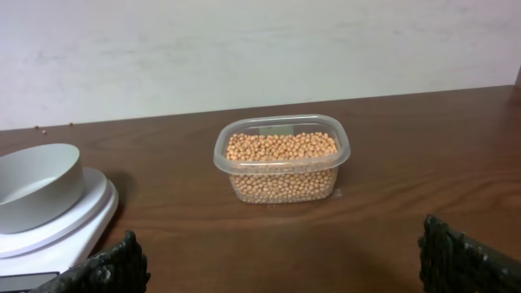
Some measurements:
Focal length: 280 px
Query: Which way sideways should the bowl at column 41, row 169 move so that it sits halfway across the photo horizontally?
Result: right
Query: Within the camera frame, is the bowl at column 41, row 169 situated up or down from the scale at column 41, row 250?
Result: up
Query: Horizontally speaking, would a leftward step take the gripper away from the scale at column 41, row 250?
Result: no
